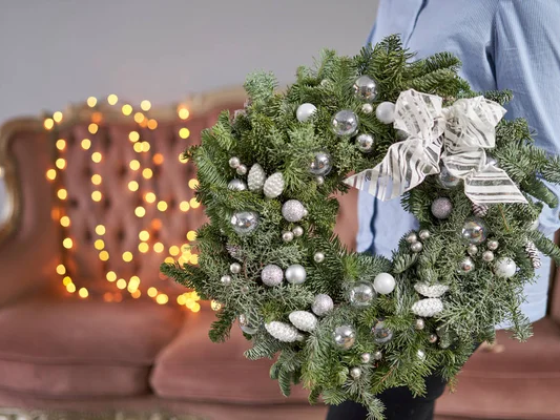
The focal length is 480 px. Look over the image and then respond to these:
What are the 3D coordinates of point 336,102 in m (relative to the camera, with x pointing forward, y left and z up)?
(0.65, -0.08, 0.14)

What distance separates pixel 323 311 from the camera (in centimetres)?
65

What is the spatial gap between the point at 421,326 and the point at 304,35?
171 centimetres

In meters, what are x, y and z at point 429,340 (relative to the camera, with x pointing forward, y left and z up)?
(0.68, -0.21, -0.18)

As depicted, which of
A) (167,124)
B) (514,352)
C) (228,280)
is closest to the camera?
(228,280)

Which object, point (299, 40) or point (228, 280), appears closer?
point (228, 280)

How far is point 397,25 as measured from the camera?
86 centimetres

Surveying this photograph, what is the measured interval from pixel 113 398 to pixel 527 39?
58.4 inches

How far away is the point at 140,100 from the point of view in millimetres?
2192

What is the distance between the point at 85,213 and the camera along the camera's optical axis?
2.06 metres

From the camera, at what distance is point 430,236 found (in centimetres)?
67

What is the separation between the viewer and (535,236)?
2.16 ft

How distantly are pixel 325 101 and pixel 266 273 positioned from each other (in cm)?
24

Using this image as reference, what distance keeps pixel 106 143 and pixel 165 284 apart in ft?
2.16

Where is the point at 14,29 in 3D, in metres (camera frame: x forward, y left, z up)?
(2.20, 1.23, 0.83)

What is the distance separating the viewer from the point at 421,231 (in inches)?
26.5

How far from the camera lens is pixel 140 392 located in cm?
149

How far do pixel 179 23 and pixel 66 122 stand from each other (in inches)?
25.9

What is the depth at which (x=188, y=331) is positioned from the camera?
1627mm

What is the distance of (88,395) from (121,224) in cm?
77

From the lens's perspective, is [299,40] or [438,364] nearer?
[438,364]

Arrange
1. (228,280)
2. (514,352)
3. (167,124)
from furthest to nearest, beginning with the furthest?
(167,124)
(514,352)
(228,280)
